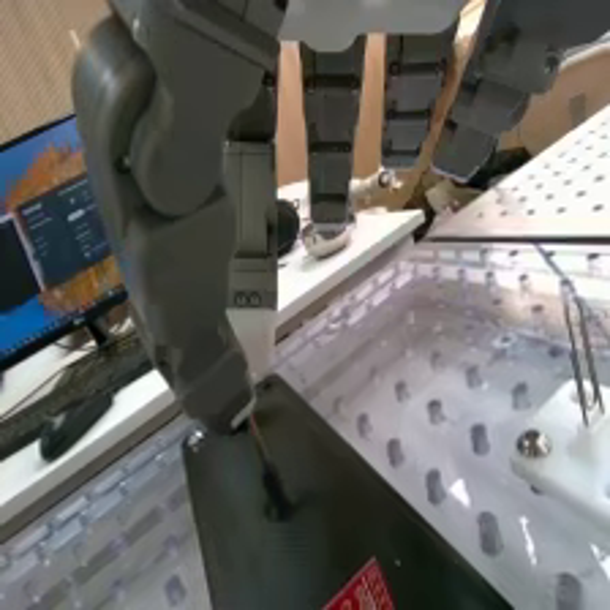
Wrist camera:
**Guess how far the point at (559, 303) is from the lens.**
0.190 metres

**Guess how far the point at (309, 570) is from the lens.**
0.122 metres

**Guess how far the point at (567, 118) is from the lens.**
2.208 metres

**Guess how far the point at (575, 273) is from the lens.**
0.205 metres

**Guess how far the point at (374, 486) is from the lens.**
0.139 metres

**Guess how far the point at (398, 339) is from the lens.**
0.235 metres

